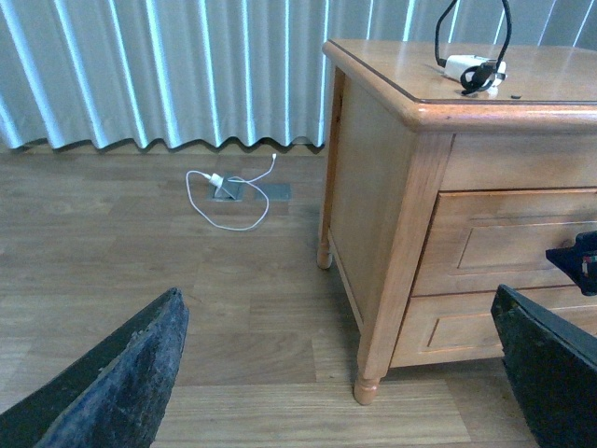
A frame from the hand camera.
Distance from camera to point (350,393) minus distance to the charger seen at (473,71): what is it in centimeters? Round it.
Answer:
About 31 cm further away.
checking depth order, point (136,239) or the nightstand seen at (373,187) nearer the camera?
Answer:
The nearer one is the nightstand seen at (373,187).
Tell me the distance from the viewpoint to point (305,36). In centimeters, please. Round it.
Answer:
Looks like 129 cm.
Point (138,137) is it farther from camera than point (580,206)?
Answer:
yes
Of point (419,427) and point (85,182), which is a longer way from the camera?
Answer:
Point (85,182) lies farther out.
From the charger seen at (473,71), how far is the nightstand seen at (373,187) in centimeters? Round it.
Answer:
Best guess: 18 cm.
